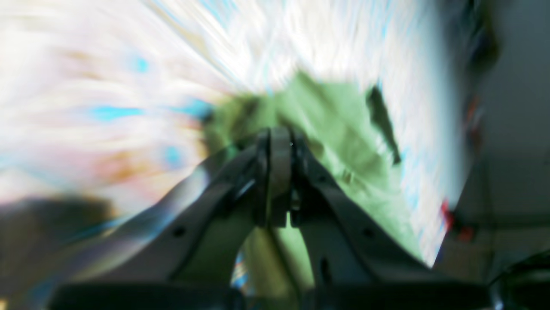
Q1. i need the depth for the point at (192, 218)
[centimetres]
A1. Roughly 6.8 centimetres.

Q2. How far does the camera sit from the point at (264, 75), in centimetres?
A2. Roughly 16.3 centimetres.

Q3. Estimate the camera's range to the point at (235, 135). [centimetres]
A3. Roughly 13.9 centimetres.

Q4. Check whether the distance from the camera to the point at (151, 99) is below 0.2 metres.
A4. Yep.

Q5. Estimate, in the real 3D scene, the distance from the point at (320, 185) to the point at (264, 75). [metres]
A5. Roughly 0.109 metres.

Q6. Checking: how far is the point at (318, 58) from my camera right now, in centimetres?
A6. Roughly 21.2 centimetres.

